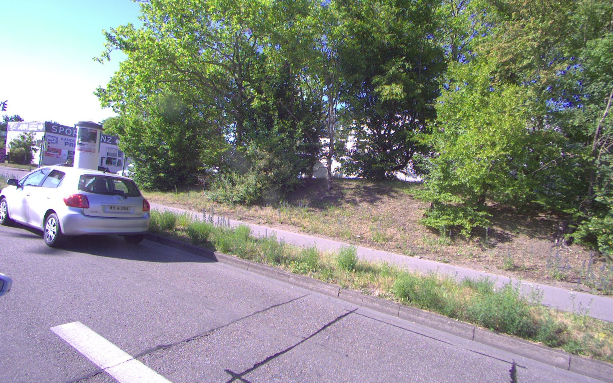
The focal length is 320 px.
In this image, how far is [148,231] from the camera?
6.89 m

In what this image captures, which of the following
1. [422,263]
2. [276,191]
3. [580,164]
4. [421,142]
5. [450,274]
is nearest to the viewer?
[450,274]

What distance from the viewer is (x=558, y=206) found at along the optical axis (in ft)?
28.3

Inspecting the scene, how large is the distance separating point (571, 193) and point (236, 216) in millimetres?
10736

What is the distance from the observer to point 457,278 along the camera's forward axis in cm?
589

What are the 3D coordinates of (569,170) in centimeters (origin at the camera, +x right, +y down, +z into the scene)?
(703, -77, 846)

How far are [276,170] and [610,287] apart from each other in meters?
11.0

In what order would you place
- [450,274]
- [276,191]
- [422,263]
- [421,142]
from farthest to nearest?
1. [276,191]
2. [421,142]
3. [422,263]
4. [450,274]

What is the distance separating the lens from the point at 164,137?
15.9m

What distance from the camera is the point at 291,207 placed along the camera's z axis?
43.4 feet

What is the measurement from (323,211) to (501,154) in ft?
21.1

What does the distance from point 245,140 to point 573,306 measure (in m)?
14.1

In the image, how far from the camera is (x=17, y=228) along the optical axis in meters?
7.22

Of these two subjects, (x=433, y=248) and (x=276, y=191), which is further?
(x=276, y=191)

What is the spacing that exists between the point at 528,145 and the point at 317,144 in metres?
9.81

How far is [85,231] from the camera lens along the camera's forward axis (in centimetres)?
582

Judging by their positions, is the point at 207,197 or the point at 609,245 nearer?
the point at 609,245

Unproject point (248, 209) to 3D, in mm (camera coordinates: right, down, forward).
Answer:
(-2532, 399, 13361)

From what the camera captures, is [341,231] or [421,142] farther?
[421,142]

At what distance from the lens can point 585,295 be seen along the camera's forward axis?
6582 millimetres

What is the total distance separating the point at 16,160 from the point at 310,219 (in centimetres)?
5025

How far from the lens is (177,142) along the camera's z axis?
15910 mm

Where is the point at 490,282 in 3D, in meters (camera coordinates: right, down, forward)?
(3.33, 1.45, 5.74)
